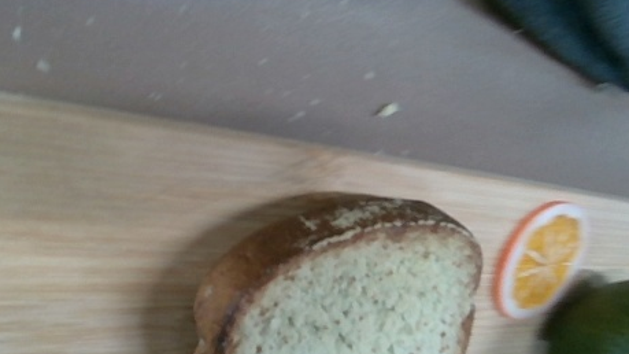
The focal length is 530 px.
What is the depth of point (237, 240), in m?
0.17
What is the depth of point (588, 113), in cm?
24.8
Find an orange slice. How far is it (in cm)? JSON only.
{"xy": [543, 254], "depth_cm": 23.6}
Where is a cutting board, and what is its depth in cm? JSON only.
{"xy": [99, 213], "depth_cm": 14.5}
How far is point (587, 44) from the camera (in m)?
0.21
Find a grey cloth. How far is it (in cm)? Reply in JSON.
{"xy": [607, 2], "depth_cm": 17.2}
